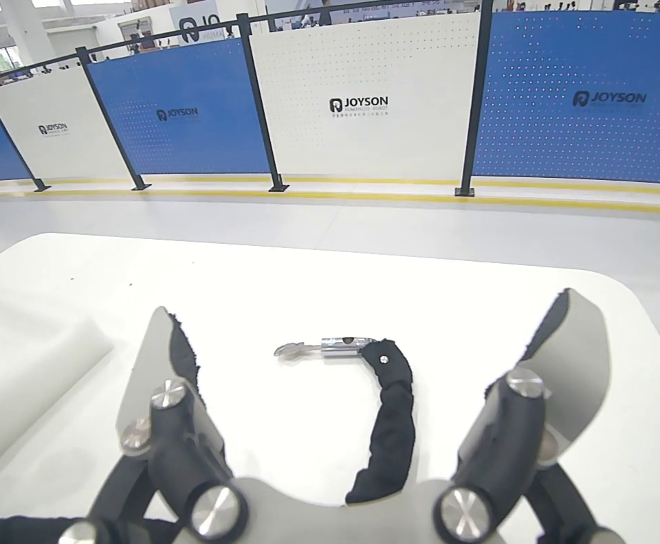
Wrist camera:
Work out whether the surface at <86, 2> or the surface at <633, 251> is the more distant one. Reply in plain English.
Probably the surface at <86, 2>.
From where the camera stands, is the small metal key near <289, 349> or the surface at <326, 191> closer? Reply in plain English.
Looks like the small metal key near <289, 349>.
How long would a straight line from the small metal key near <289, 349> to the surface at <633, 251> be? Reply in plain English.
Looks like 2.08 m.
Distance from the surface at <242, 250> to the surface at <337, 82>? Reply in plain English.
About 2.15 m apart.
Which lies at the greater depth: the surface at <164, 458> or the surface at <242, 250>? Reply in plain English.
That's the surface at <242, 250>.
